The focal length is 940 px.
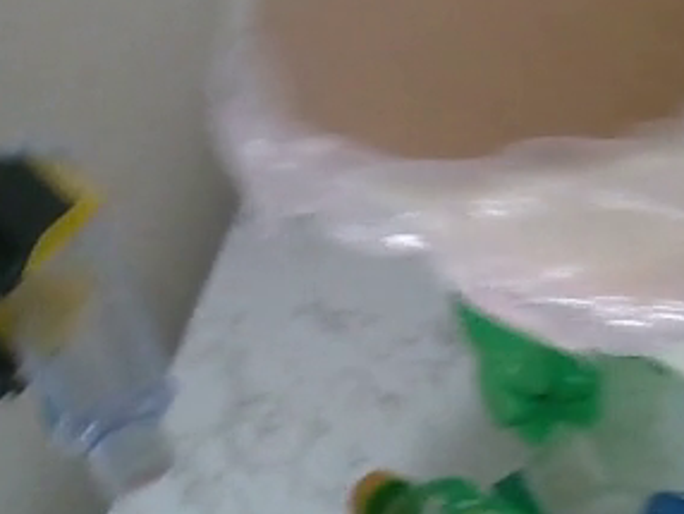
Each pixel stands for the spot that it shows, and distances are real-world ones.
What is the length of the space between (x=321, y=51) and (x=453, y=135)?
0.182 ft

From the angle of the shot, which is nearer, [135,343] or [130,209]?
[135,343]

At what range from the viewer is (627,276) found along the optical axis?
0.448ft

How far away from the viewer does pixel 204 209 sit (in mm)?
911

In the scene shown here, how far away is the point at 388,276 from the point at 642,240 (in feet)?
1.71

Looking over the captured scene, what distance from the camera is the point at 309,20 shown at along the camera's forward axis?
266 mm

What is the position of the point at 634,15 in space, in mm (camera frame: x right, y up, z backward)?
(115, 95, -356)

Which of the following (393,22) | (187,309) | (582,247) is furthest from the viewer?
(187,309)

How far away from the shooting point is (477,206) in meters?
0.14

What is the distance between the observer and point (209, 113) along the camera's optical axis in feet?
3.01

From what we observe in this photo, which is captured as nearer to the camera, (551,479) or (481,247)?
(481,247)

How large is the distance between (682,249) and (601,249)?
0.01 metres

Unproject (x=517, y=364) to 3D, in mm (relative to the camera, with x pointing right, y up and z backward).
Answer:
(86, -52, -458)

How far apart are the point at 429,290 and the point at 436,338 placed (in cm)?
3.7

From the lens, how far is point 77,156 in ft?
2.74

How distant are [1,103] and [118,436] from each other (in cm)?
46.5

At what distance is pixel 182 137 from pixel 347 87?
659mm

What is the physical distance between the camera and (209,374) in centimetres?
76.1

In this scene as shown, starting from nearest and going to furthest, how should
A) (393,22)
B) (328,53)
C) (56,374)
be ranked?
(328,53), (393,22), (56,374)

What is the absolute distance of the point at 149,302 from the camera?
34.47 inches

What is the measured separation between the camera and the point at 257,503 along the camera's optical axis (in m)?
0.65

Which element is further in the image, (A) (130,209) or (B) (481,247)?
(A) (130,209)

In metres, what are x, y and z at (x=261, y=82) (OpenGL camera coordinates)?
(-0.019, 0.042, -0.227)
